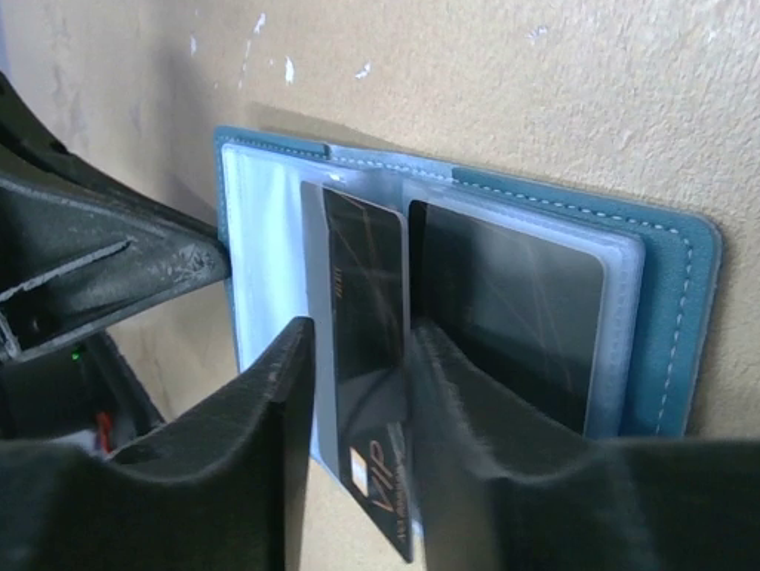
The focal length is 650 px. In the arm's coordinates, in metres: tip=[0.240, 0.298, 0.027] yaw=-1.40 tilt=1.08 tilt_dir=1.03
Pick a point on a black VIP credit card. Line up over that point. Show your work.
Black VIP credit card: at (366, 226)
Spot straight below the gripper: (376, 324)
Gap right in the picture ≈ -0.003 m
Gap up in the picture ≈ 0.023 m
Picture right, in the arm's axes = (cos(yaw), sin(yaw)) = (cos(-1.40), sin(-1.40)) = (0.170, -0.985)
Picture up, in the arm's axes = (-sin(yaw), cos(yaw)) = (0.985, 0.170)
Move = gap right × picture right + gap up × picture up = -0.003 × (0.170, -0.985) + 0.023 × (0.985, 0.170) = (0.022, 0.007) m
New position = tip + move = (0.240, 0.298) + (0.022, 0.007) = (0.262, 0.305) m
Length of the move = √(0.022² + 0.007²) = 0.023 m
Lined up to begin with (within 0.02 m)? 0.023 ≥ 0.02, so no
